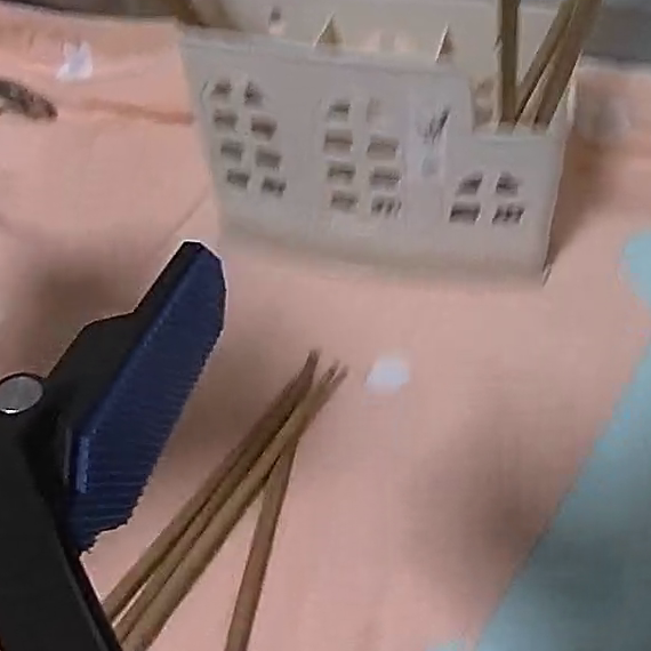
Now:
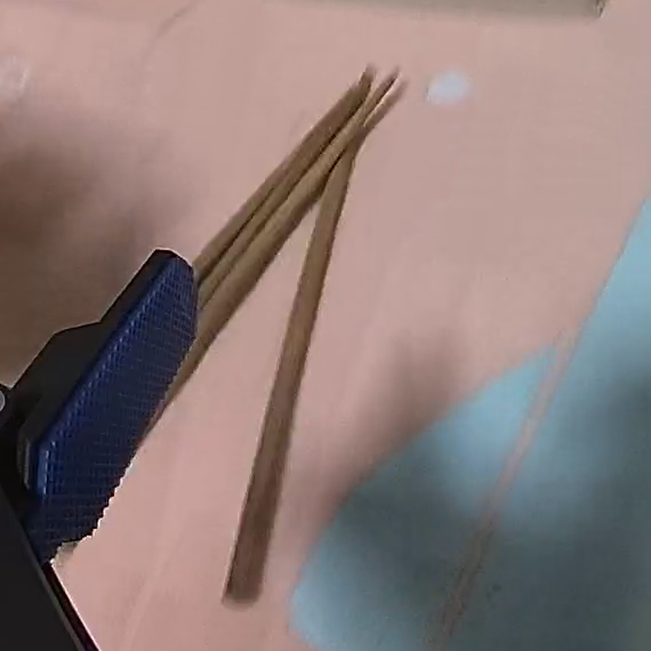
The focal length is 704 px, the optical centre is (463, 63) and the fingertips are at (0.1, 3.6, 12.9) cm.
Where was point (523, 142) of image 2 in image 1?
[454, 436]
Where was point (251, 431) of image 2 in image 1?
out of view
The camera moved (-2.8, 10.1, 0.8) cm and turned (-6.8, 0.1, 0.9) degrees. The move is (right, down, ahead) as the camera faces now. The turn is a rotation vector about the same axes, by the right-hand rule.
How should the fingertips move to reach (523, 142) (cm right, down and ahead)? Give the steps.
Same point in image 1: (454, 436)
Lens distortion: too large to triangulate
Estimated depth ≈ 29.9 cm
Right of the camera = (x − centre x) × depth / focal length = (523 − 463) × 29.9 / 704 = 2.5 cm
Down from the camera = (y − centre y) × depth / focal length = (142 − 63) × 29.9 / 704 = 3.4 cm
From the fingertips = (right, down, depth) − fingertips = (2.5, 3.4, 29.9) − (0.1, 3.6, 12.9) = (2.4, -0.2, 17.0) cm
If I closed now, would that point be between the fingertips? no
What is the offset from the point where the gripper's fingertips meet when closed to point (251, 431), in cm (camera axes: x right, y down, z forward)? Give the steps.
Same point in image 1: out of view, so can't triangulate
Estimated depth ≈ 19.0 cm
Right of the camera ≈ -6.6 cm
Down from the camera ≈ 11.4 cm
From the fingertips = (right, down, depth) − fingertips = (-6.6, 11.4, 19.0) − (0.1, 3.6, 12.9) = (-6.7, 7.8, 6.1) cm
If I closed now, would that point be between the fingertips? no
